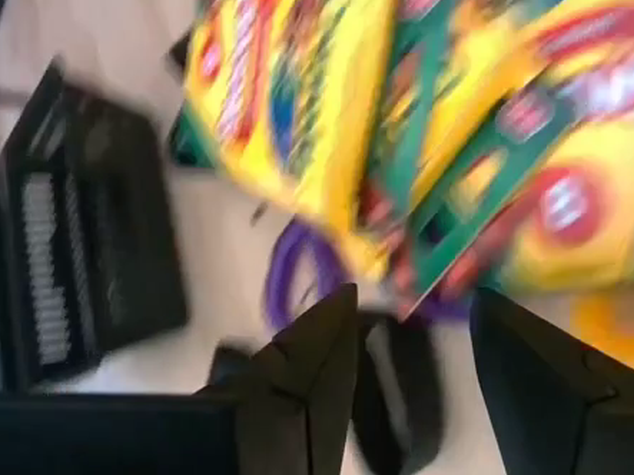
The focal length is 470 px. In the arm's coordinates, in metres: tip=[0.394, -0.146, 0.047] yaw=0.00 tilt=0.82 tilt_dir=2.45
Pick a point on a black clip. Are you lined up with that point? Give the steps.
Black clip: pixel (392, 392)
Where the gripper would land, going straight down: (474, 301)
Gap right in the image ~ -0.021 m
Gap up in the image ~ -0.026 m
Image right, in the arm's axes = (cos(yaw), sin(yaw)) = (cos(0.00), sin(0.00)) = (1.000, 0.000)
Image up, in the arm's axes = (-sin(yaw), cos(yaw)) = (0.000, 1.000)
Move = gap right * image right + gap up * image up = -0.021 * (1.000, 0.000) + (-0.026) * (0.000, 1.000) = (-0.021, -0.026) m
New position = tip + move = (0.394, -0.146) + (-0.021, -0.026) = (0.373, -0.172) m
Distance to move = sqrt((-0.021)**2 + (-0.026)**2) = 0.033 m
Lined up (within 0.02 m)? 0.033 >= 0.02, so no
